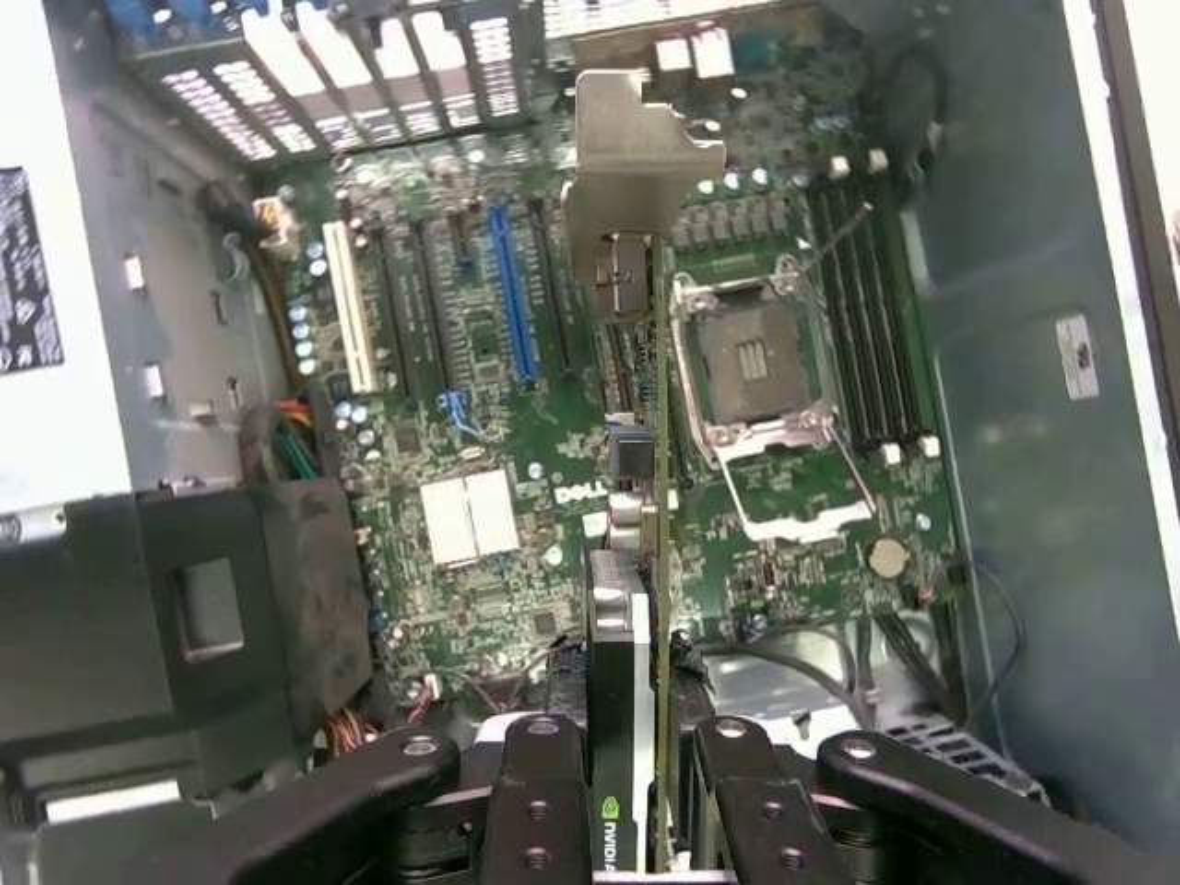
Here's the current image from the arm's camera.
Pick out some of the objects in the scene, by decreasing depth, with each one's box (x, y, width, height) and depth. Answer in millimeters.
1. green motherboard: [275, 31, 680, 646]; 374 mm
2. metal computer case: [826, 0, 354, 850]; 278 mm

